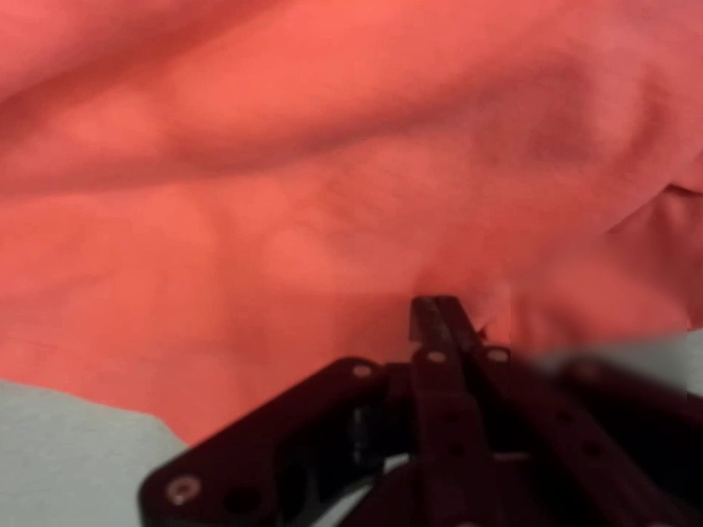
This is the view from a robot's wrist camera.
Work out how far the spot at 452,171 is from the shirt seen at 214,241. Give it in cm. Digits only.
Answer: 7.5
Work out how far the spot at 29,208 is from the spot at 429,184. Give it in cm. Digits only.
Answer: 11.7
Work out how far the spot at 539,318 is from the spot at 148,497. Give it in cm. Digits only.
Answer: 13.6
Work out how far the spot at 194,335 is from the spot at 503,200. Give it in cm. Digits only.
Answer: 10.8
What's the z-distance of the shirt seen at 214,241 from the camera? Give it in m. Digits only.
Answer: 0.165
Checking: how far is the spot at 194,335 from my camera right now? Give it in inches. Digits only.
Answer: 7.0
